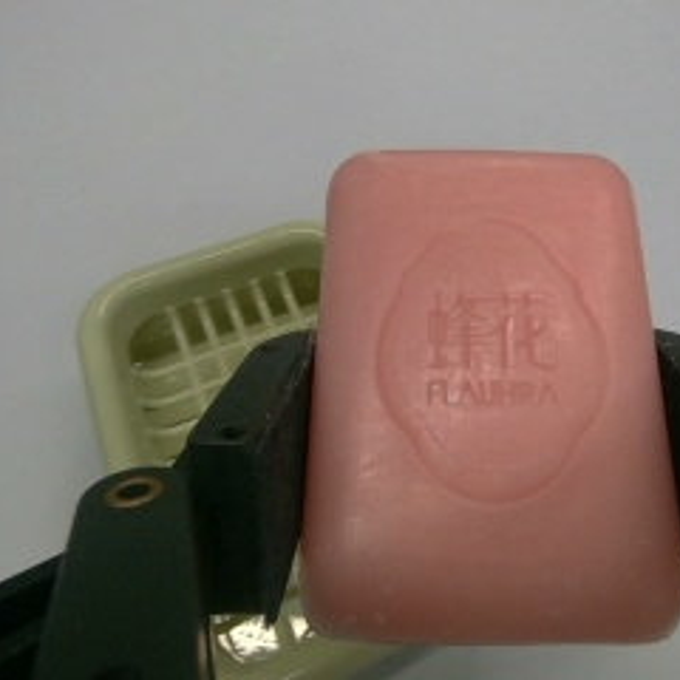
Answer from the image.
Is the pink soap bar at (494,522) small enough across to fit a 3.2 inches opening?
Yes
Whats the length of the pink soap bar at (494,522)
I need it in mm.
67 millimetres
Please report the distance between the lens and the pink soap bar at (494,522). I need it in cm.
8 centimetres
